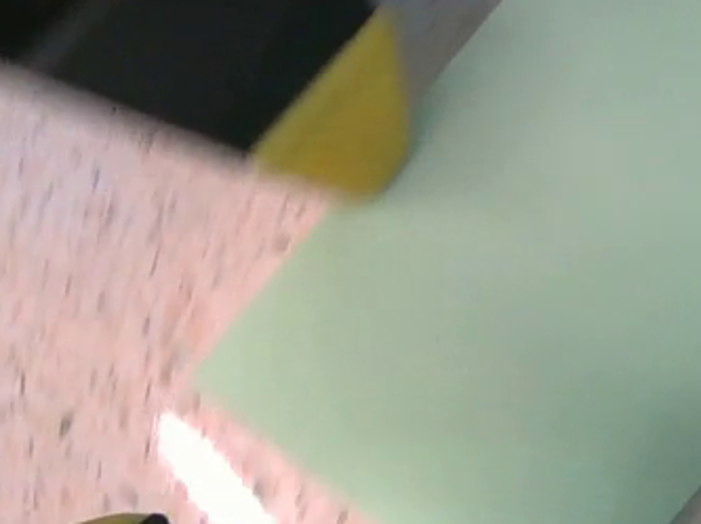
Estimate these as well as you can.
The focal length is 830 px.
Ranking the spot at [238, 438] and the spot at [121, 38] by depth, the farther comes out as the spot at [238, 438].
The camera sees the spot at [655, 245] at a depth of 7 inches.
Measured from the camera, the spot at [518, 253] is 7 inches away.
